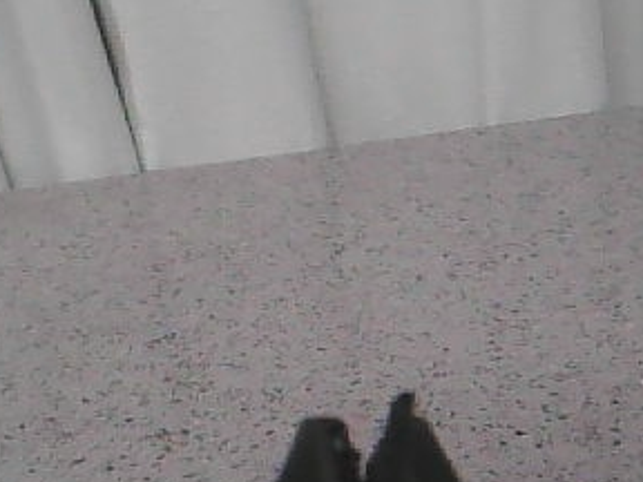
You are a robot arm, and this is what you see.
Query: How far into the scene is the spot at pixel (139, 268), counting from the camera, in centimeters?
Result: 51.0 centimeters
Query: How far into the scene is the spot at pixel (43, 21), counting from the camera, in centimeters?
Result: 56.7 centimeters
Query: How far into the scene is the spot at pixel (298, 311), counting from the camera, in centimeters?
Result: 45.9 centimeters
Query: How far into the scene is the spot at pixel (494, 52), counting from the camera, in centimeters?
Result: 58.4 centimeters
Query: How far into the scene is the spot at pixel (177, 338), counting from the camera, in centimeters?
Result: 45.2 centimeters
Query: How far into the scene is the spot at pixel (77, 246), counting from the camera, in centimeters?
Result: 53.9 centimeters
